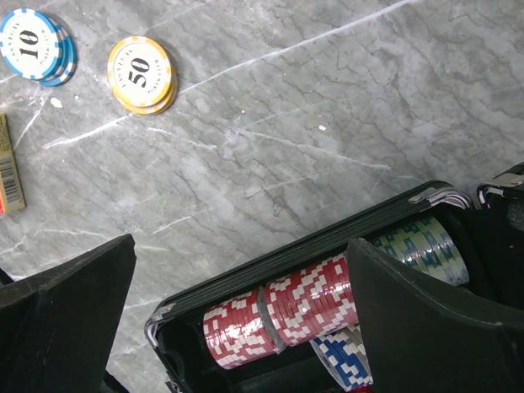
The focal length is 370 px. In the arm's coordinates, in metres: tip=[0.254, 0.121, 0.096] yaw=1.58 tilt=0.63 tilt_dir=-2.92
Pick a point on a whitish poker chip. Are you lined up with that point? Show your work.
Whitish poker chip: at (29, 38)
Where the gripper would land if lowered vertically: (265, 194)
Gap right in the picture ≈ -0.142 m
Gap up in the picture ≈ 0.095 m
Picture right, in the arm's axes = (cos(yaw), sin(yaw)) = (cos(1.58), sin(1.58)) = (-0.009, 1.000)
Picture up, in the arm's axes = (-sin(yaw), cos(yaw)) = (-1.000, -0.009)
Move = gap right × picture right + gap up × picture up = -0.142 × (-0.009, 1.000) + 0.095 × (-1.000, -0.009) = (-0.094, -0.143) m
New position = tip + move = (0.254, 0.121) + (-0.094, -0.143) = (0.160, -0.022) m
Distance to move = √((-0.094)² + (-0.143)²) = 0.171 m
Lined up (within 0.02 m)? 0.171 ≥ 0.02, so no
